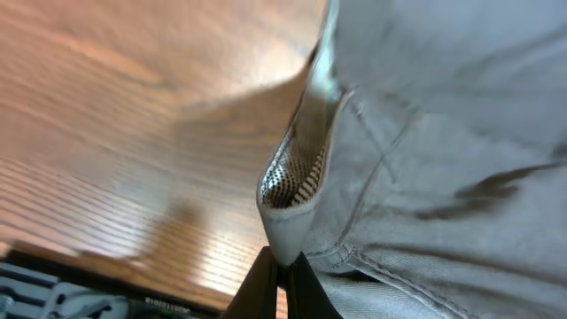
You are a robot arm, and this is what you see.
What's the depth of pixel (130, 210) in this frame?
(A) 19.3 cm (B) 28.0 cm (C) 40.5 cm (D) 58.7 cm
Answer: (B)
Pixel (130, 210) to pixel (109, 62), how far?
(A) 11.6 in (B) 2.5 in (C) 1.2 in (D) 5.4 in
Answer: (D)
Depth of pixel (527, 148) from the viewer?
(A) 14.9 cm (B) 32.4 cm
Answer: (B)
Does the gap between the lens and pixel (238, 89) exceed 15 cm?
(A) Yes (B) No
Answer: (A)
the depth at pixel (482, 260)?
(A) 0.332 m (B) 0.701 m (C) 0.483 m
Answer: (A)
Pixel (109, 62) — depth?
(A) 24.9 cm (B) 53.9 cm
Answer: (A)
